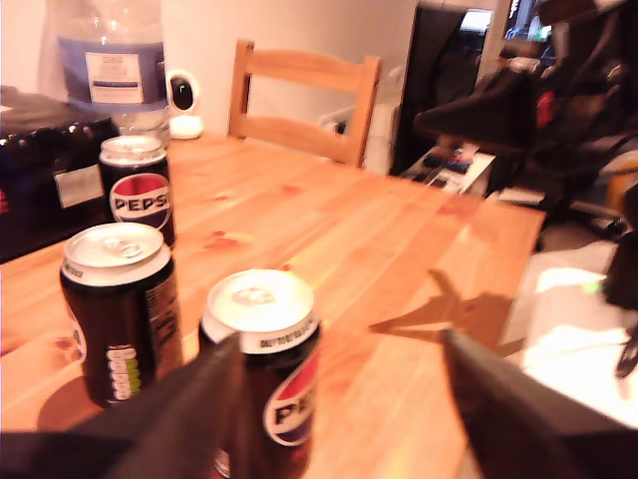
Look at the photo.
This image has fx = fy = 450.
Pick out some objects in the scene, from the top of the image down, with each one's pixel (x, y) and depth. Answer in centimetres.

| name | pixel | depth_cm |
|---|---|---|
| large plastic water bottle | [113, 55] | 66.1 |
| wooden chair | [362, 80] | 84.1 |
| white security camera | [182, 88] | 82.6 |
| black pepsi can | [135, 172] | 43.1 |
| black box | [51, 186] | 46.8 |
| black pepsi can | [118, 280] | 25.4 |
| black pepsi can | [274, 317] | 22.4 |

